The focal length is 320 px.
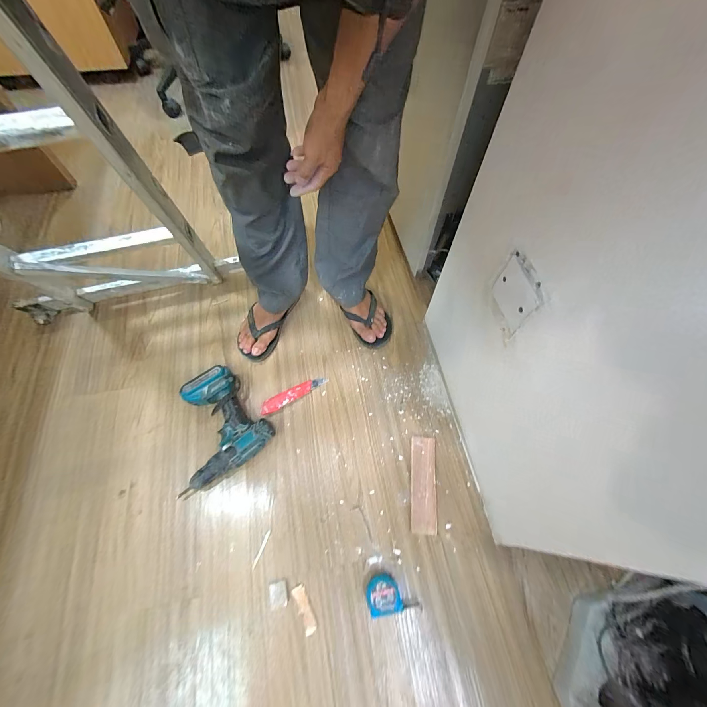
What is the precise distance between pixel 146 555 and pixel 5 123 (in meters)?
0.714

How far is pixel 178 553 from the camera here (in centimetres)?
62.3

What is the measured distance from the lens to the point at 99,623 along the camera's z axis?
575 mm

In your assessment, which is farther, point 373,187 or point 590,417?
point 373,187

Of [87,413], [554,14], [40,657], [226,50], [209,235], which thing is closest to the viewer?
[554,14]

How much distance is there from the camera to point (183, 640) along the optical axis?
1.862 ft

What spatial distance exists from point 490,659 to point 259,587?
0.435 meters

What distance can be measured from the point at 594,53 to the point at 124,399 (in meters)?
0.970

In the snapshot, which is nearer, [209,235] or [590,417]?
[590,417]

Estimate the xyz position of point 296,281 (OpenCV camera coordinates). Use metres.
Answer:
(-0.143, -0.182, 0.801)

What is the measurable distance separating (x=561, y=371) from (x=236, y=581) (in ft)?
2.181

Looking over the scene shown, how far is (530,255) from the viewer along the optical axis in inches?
16.07

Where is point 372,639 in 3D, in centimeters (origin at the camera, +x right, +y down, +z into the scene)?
(3.4, 51.5, 57.3)

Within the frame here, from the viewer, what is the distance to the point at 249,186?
606mm

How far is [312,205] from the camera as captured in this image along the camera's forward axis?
0.863 meters

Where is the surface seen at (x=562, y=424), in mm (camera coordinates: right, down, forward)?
(269, 91, 409)

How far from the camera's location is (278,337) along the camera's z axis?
32.80 inches

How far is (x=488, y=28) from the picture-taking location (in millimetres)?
417

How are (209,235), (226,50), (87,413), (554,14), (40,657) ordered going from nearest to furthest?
(554,14) < (226,50) < (40,657) < (87,413) < (209,235)

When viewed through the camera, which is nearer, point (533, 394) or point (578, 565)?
point (533, 394)

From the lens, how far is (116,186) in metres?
1.060

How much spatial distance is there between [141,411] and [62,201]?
0.836m

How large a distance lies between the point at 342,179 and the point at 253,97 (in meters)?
0.180
